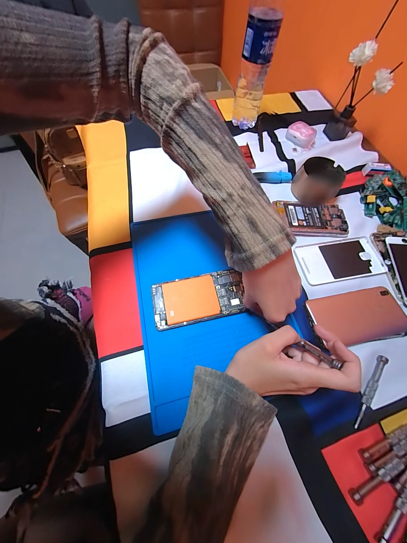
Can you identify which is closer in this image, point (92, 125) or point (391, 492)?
point (391, 492)

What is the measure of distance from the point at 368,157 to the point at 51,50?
1.989 ft

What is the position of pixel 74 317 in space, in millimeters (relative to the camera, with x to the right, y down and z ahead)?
(-266, 94, 381)

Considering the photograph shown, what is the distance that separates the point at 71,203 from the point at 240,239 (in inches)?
33.18

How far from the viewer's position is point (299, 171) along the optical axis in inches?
15.04

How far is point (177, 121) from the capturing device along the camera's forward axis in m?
0.17

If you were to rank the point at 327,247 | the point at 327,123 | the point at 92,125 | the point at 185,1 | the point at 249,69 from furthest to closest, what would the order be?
the point at 185,1
the point at 327,123
the point at 92,125
the point at 249,69
the point at 327,247

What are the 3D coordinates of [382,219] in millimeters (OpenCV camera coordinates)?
(365, -106, 376)

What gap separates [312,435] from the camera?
9.02 inches

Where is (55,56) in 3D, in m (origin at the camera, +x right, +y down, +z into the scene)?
(-0.112, -0.163, 0.140)

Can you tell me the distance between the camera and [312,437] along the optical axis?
0.23 meters

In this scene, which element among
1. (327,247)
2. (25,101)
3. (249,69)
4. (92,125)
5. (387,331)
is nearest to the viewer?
(25,101)

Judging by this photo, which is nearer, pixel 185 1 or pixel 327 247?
pixel 327 247

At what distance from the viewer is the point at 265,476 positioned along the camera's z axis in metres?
0.21

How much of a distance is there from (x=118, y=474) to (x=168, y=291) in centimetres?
21.4

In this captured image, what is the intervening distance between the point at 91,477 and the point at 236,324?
2.191 feet

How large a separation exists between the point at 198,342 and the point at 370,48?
2.049ft

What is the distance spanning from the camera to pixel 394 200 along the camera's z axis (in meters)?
0.40

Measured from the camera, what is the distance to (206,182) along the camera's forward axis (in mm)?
174

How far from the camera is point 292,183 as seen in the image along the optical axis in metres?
0.40

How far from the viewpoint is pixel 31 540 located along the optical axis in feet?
1.27

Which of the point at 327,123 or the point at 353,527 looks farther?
the point at 327,123

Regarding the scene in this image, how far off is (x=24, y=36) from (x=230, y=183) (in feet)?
0.58
